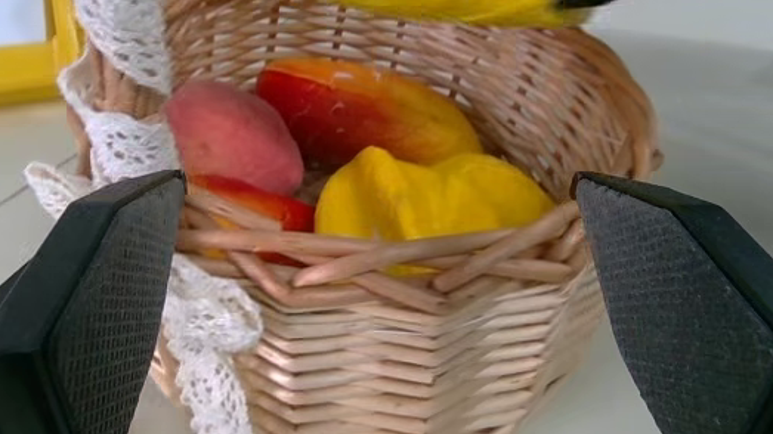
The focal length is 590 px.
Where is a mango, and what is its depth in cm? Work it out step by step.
Pixel: (337, 107)
Edges: (278, 112), (461, 112)
Span in pixels = 461 - 278 = 183 px
Real span: about 8.8 cm
Depth = focal length * real span / span in pixels = 590 * 8.8 / 183 = 28.4 cm
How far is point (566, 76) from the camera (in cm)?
24.1
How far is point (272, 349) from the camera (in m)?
0.145
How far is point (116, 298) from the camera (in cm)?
7.3
